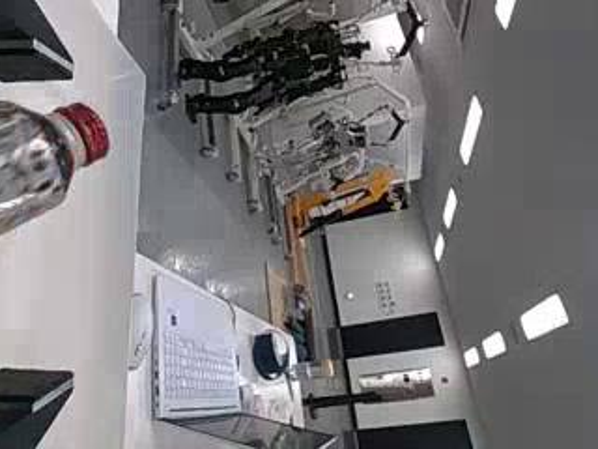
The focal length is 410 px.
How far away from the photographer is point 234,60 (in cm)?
273.8

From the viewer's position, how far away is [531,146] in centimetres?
392.9

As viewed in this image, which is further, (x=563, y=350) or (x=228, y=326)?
(x=563, y=350)

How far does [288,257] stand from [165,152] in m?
3.08

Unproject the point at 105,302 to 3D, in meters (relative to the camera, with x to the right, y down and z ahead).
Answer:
(-0.141, 0.056, 0.284)

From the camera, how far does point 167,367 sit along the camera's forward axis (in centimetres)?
67.0

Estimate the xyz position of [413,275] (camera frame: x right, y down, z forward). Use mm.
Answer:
(2053, 927, 7507)

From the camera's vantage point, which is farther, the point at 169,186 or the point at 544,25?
the point at 544,25

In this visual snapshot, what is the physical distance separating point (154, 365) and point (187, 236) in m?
1.96

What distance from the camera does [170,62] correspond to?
8.944 feet

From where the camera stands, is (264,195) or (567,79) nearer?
(567,79)

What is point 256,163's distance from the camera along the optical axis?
173.58 inches

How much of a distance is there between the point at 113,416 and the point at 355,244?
296.02 inches

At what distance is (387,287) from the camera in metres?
7.56

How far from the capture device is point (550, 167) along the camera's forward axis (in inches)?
145.60

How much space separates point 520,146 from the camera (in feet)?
13.54

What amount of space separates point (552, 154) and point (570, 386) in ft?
6.96

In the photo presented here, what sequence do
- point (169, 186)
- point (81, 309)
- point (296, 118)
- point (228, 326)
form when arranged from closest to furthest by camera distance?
point (81, 309)
point (228, 326)
point (169, 186)
point (296, 118)

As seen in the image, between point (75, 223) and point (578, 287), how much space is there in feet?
13.62

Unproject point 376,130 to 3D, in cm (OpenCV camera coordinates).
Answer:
(78.4, -96.9, 422.5)

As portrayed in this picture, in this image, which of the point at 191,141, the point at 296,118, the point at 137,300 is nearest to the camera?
the point at 137,300

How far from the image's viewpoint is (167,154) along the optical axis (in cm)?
249.3

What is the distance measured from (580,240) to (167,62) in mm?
3488
